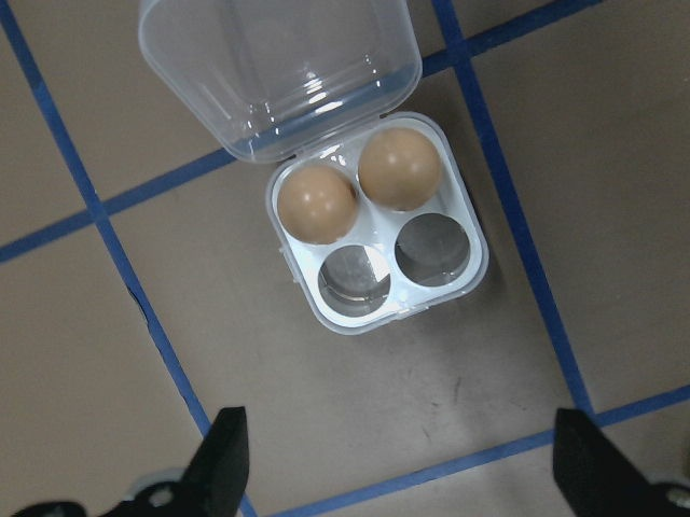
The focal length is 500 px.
the tray at [373, 221] z distance from camera: 27 centimetres
the point at [596, 191] distance to camera: 28 centimetres
camera depth of the point at [432, 16]: 27 centimetres
farthest of the point at [262, 397] and the point at [541, 182]: the point at [262, 397]
the point at [482, 266]/the point at [129, 310] farther from lens: the point at [129, 310]
the point at [122, 386] observed depth: 34 centimetres
line length the tray at [373, 221] to the point at [262, 397]: 15 centimetres
dist the point at [541, 182] to the point at [129, 310]: 27 centimetres
